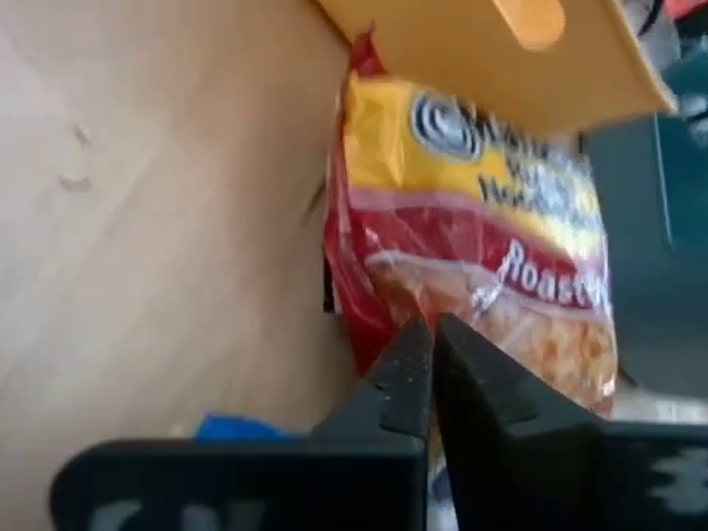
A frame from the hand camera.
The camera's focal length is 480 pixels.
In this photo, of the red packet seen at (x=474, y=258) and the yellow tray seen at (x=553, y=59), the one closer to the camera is the red packet.
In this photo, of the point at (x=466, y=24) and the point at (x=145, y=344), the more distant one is the point at (x=466, y=24).
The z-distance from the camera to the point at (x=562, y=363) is thirteen centimetres.
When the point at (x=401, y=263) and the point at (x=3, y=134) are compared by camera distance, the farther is the point at (x=401, y=263).
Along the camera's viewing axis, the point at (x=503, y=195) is thirteen centimetres out.
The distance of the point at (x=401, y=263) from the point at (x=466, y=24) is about eight centimetres.
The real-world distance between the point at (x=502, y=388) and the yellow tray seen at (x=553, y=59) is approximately twelve centimetres.
